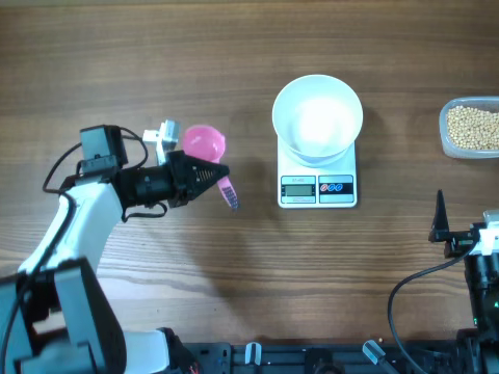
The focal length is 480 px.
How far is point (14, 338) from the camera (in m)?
0.430
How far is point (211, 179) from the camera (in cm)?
77.9
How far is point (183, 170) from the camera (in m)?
0.752
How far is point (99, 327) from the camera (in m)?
0.437
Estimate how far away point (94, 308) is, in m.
0.436
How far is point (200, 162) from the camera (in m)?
0.777
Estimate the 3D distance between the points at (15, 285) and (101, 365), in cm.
10.7
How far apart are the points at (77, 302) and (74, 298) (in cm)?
0.5
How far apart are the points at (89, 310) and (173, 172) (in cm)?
31.3
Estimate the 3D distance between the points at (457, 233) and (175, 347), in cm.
44.6
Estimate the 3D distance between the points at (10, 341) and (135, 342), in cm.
17.8
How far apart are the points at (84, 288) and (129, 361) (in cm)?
16.4
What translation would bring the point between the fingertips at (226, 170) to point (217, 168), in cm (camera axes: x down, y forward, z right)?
-0.3, -1.2, -1.2
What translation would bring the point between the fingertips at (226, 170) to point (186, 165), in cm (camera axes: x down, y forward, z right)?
-0.7, -4.8, -5.6
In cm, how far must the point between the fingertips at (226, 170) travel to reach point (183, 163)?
8.4
